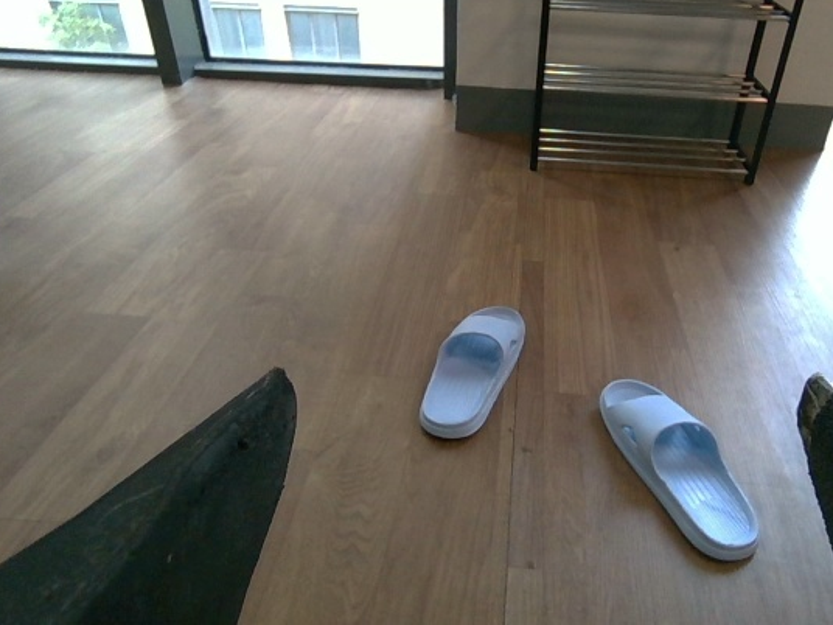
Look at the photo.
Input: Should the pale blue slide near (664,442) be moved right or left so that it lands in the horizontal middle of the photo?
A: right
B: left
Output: B
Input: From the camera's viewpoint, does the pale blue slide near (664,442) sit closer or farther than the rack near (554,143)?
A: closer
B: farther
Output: A
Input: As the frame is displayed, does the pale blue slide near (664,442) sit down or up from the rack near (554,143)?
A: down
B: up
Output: A
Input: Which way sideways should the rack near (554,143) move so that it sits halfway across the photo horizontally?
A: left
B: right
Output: A
